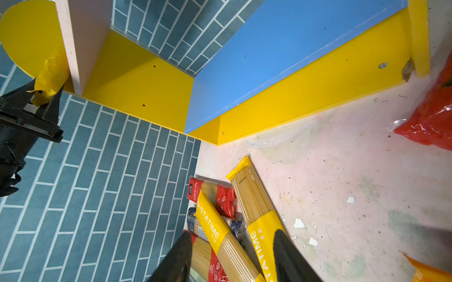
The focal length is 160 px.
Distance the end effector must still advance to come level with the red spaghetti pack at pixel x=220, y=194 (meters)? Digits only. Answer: 0.307
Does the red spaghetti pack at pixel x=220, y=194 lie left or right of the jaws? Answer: left
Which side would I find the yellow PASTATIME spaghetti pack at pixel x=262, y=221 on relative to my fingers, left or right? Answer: right
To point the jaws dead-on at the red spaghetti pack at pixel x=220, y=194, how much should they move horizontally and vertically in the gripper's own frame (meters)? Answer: left 0.024 / down 0.245
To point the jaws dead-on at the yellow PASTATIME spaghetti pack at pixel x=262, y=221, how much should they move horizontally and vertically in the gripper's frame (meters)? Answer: right 0.075 / down 0.206
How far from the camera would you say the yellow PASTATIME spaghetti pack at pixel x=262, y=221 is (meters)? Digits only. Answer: 0.351
